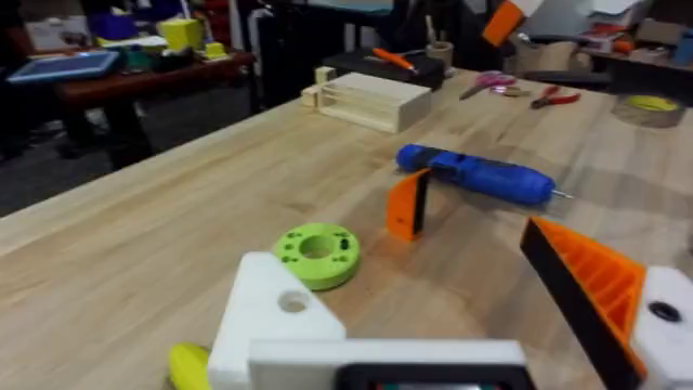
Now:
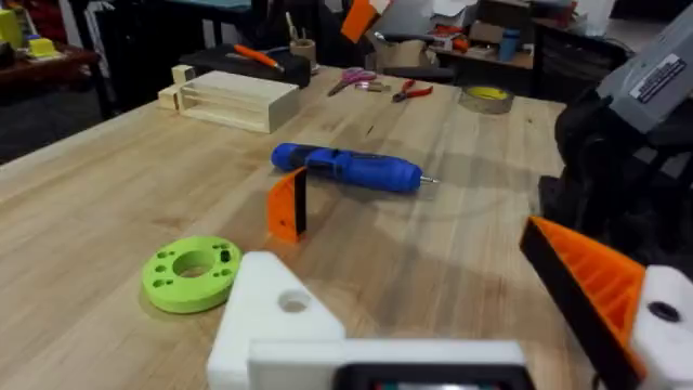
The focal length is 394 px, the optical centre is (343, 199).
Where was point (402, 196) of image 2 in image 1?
[529, 209]
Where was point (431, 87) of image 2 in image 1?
[578, 94]
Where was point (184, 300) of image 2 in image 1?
[306, 278]
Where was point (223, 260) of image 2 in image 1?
[342, 247]
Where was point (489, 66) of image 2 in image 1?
[659, 71]
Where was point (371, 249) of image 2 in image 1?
[487, 259]
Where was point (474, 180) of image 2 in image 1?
[619, 200]
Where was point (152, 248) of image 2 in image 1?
[284, 228]
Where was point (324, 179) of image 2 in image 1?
[446, 182]
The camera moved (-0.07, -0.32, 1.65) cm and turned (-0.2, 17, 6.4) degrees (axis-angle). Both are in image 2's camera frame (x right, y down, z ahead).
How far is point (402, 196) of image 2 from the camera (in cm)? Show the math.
Same point in image 1: (529, 209)
Lens distortion: small
Without the rotation = (529, 209) rotated by (0.2, -17, -6.4) degrees = (400, 194)
Parallax in x = 400 − 402 = -2 px, too small to triangulate
Depth ≈ 52.2 cm
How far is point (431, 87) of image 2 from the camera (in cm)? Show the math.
Same point in image 1: (578, 94)
Lens distortion: small
Without the rotation = (578, 94) rotated by (0.2, -17, -6.4) degrees = (429, 88)
Parallax in x = 429 − 431 = -2 px, too small to triangulate
Depth ≈ 88.3 cm
